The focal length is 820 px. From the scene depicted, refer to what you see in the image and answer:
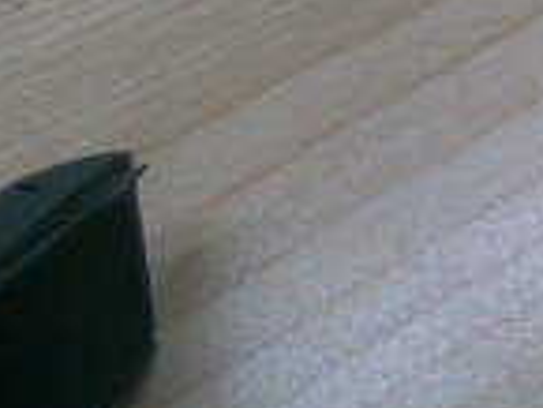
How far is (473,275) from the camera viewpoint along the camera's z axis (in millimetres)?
97

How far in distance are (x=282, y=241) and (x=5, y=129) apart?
42 millimetres

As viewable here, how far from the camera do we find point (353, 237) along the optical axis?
103mm

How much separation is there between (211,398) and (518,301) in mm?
37

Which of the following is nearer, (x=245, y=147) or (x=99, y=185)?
(x=99, y=185)

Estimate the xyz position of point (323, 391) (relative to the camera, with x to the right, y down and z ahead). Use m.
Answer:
(0.006, 0.021, 0.097)

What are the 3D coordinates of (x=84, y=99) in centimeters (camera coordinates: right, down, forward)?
(-2.5, -1.5, 11.8)

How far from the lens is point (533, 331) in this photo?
93mm

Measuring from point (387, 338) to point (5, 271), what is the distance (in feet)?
0.145

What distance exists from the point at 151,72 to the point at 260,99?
1.6 cm

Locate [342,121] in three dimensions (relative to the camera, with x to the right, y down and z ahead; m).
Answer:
(0.010, -0.011, 0.109)

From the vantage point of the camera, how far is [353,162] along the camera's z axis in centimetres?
10.6

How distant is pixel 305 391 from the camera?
9.7 centimetres

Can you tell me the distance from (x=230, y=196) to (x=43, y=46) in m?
0.037

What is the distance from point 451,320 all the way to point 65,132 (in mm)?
57

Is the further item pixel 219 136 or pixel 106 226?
pixel 219 136

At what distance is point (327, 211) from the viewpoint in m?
0.105

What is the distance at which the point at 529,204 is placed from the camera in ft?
0.325

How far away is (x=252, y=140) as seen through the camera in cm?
11.1

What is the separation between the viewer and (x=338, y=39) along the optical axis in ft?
0.373
